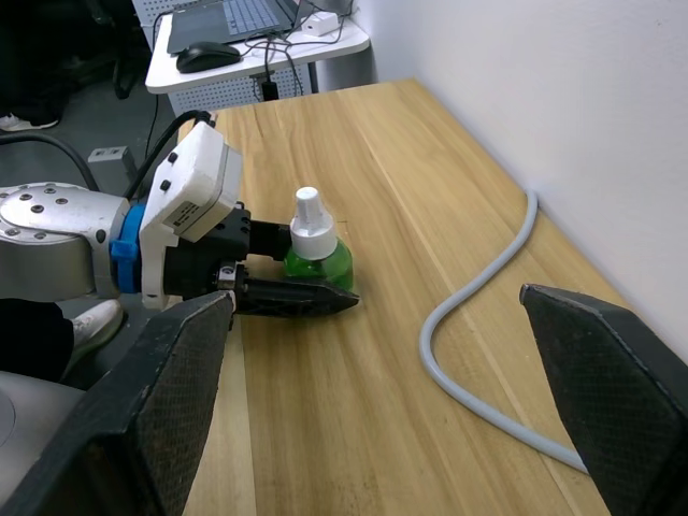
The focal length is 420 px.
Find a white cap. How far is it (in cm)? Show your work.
Location: (314, 235)
Endpoints: (307, 187), (317, 259)
Apparent size = √((317 − 307)² + (259 − 187)²) = 73 px
Actual size ≈ 4.8 cm
Distance = focal length × actual size / apparent size = 420 × 4.8 / 73 = 27.6 cm
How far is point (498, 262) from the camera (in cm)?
30.4
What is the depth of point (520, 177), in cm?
38.5
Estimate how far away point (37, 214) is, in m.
0.228
